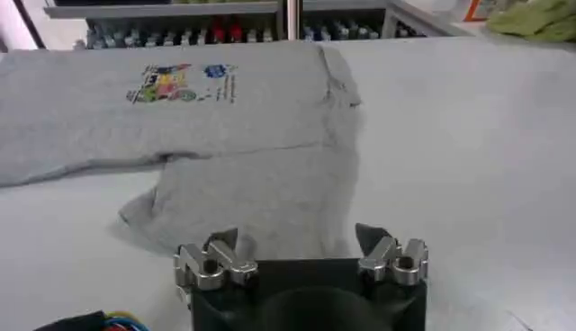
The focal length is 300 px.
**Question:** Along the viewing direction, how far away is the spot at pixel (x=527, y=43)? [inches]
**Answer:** 23.8 inches, roughly.

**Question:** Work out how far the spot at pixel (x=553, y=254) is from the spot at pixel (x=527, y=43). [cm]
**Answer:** Close to 57.7 centimetres.

